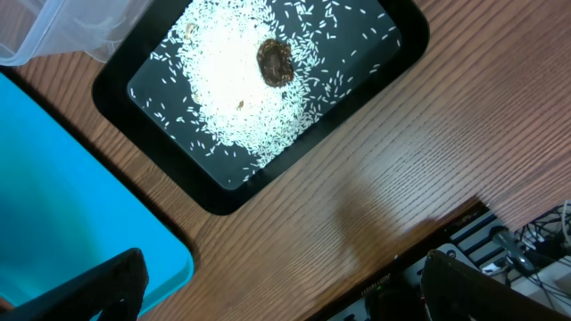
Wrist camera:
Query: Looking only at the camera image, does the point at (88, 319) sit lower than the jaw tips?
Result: Yes.
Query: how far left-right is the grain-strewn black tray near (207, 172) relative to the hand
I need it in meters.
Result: 0.090 meters to the left.
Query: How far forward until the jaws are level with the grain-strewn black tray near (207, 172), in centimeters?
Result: Approximately 23.0 centimeters.
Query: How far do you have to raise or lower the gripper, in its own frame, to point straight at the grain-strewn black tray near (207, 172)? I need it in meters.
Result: 0.084 meters down.
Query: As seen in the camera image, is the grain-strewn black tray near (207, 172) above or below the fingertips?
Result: Above.
